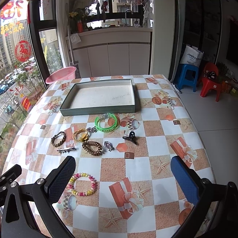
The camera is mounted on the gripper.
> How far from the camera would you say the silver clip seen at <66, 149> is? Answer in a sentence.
The camera is separated from the silver clip seen at <66, 149> by 31 cm.
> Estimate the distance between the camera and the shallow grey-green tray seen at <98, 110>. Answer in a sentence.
Measured from the camera, the shallow grey-green tray seen at <98, 110> is 40 cm away.
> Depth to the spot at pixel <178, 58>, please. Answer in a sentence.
Looking through the camera, the spot at pixel <178, 58> is about 122 cm away.
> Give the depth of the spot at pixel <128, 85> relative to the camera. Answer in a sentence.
The estimated depth of the spot at pixel <128, 85> from the camera is 54 cm.
